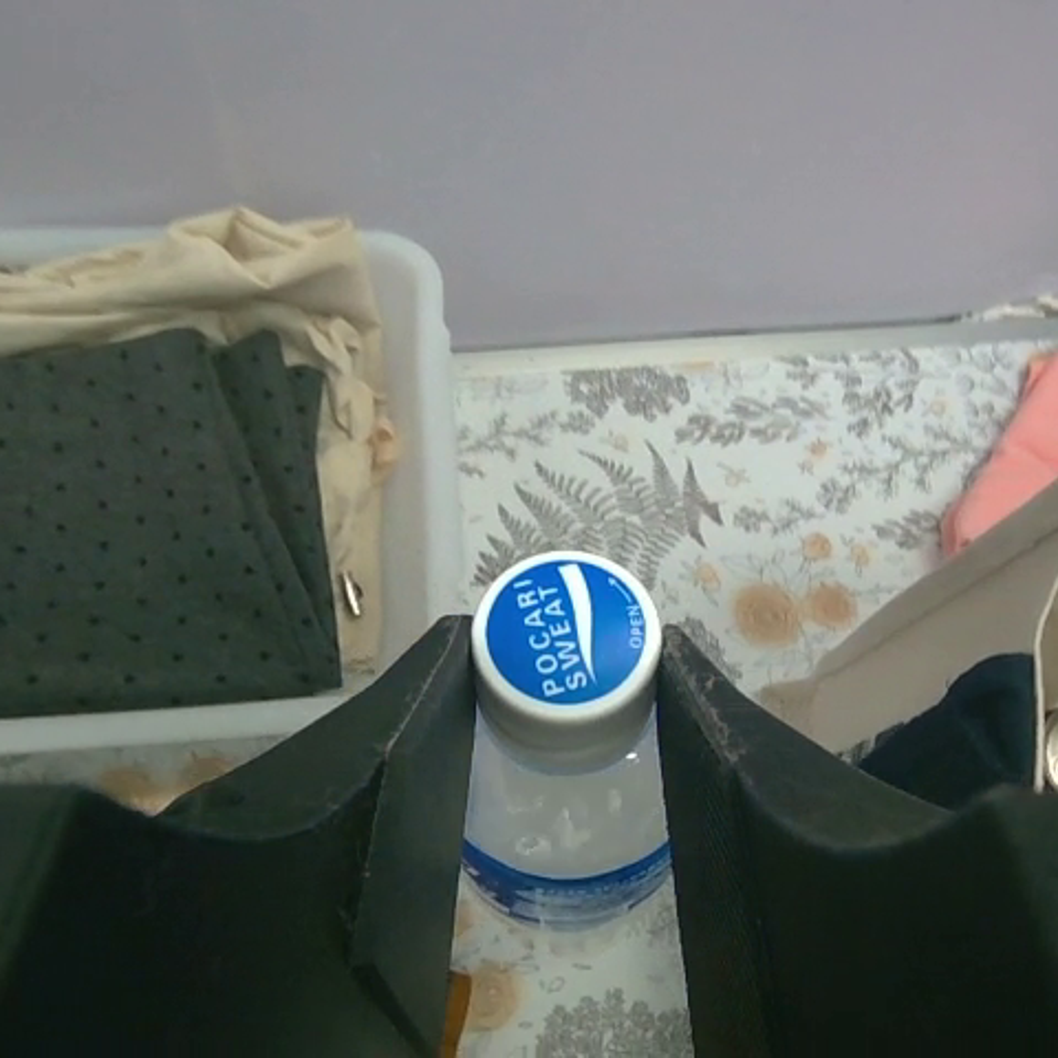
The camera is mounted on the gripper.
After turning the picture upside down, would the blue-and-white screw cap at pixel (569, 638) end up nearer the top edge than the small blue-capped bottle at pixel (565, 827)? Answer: no
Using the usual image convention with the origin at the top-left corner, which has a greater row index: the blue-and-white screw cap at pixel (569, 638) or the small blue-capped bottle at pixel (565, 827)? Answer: the small blue-capped bottle
